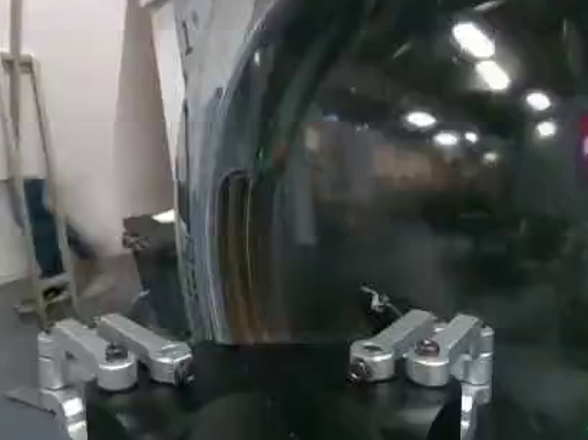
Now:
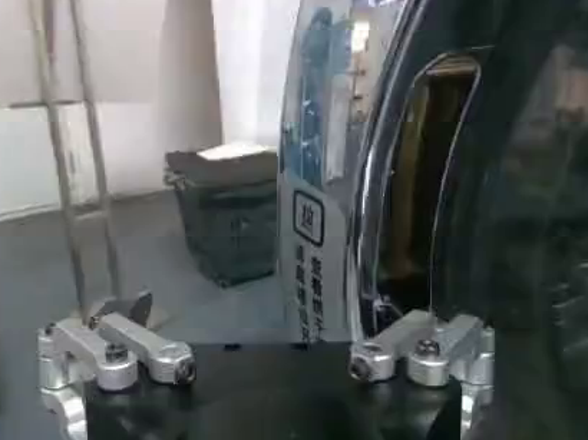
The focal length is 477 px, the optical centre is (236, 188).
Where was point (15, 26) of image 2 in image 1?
out of view
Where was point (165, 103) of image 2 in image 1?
[124, 172]
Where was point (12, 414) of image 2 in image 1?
out of view
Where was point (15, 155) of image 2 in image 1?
out of view
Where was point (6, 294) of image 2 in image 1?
out of view
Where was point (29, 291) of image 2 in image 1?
out of view
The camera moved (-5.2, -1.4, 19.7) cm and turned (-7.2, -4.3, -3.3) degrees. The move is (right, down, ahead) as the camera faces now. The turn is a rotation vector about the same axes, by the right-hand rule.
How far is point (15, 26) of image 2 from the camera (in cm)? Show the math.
Same point in image 1: out of view, so can't triangulate
Depth: about 123.2 cm
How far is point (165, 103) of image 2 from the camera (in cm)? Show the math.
Same point in image 1: (124, 172)
Lens distortion: small
Without the rotation = (124, 172) rotated by (7.2, 4.3, 3.3) degrees = (163, 107)
Disparity in y = 107 - 103 = 4 px, too small to triangulate
Depth: about 318.1 cm
